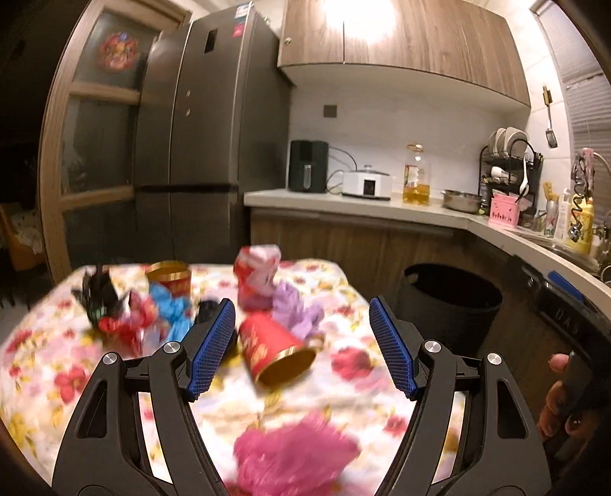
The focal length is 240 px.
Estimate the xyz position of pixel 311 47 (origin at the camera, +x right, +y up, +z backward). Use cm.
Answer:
(4.7, 105.7, -93.1)

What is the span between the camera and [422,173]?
110.0cm

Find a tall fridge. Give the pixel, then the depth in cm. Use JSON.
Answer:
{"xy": [206, 137], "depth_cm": 85.3}

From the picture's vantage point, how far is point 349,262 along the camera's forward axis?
97.4 centimetres

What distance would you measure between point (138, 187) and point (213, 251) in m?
0.635

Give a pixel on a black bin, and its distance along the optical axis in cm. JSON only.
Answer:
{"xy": [451, 309], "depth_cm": 29.1}

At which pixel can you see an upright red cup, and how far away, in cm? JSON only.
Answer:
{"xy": [170, 278], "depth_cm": 30.8}

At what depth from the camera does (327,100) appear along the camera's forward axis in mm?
1317

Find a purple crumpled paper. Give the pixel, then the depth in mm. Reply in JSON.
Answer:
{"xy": [294, 311], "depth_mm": 350}

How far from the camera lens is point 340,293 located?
496 mm

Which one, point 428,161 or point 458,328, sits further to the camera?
point 428,161

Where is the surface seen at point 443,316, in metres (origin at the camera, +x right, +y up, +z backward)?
(0.218, -0.114, -0.301)

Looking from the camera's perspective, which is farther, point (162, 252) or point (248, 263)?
point (162, 252)

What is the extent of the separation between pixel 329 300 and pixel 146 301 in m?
0.344

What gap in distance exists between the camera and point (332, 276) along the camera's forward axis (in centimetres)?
57.6

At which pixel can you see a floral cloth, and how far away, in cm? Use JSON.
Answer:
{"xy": [344, 385], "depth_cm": 24.4}

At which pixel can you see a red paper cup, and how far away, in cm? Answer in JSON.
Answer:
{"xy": [273, 349], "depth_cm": 22.9}

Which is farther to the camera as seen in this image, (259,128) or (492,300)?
(259,128)

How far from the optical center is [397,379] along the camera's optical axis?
0.074 meters

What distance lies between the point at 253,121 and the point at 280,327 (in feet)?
3.243

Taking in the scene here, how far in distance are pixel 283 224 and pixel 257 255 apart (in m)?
0.560

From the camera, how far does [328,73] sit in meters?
1.071

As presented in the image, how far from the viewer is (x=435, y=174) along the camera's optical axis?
1.259m
